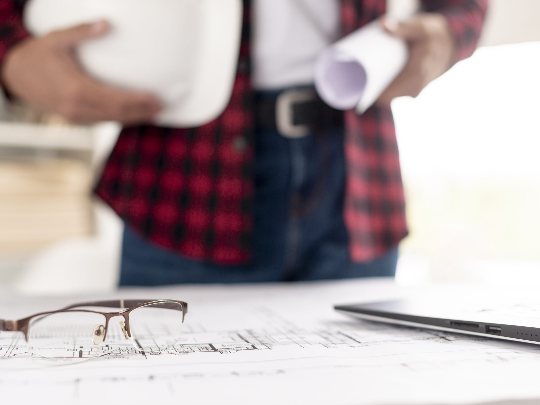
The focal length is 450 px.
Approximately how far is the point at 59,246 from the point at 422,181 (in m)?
1.08

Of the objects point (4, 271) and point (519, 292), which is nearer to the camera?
point (519, 292)

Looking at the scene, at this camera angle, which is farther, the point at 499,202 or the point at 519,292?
the point at 499,202

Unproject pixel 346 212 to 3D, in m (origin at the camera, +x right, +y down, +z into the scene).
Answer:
(0.11, 0.02, 0.69)

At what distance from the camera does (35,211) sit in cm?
154

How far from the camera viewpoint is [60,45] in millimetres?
516

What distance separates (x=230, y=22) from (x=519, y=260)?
128 centimetres

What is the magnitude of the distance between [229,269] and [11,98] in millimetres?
467

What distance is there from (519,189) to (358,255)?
802 mm

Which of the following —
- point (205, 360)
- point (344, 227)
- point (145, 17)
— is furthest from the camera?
point (344, 227)

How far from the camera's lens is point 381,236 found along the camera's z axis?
0.75 metres

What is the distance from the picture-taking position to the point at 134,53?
1.69 ft

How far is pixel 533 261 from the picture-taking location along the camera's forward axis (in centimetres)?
145

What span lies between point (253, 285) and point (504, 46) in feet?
1.52

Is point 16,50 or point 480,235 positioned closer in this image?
point 16,50

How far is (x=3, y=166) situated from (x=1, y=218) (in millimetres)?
177

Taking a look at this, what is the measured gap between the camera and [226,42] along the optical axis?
1.88 feet

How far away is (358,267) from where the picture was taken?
0.75 metres

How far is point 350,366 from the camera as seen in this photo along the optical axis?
9.7 inches

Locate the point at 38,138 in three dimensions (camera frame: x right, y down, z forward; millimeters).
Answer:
(-849, -233, 1641)

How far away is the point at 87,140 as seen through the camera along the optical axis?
5.90 ft

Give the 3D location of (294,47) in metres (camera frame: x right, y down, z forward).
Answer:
(0.03, -0.22, 0.64)

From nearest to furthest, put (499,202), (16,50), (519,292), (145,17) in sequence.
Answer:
(519,292), (145,17), (16,50), (499,202)
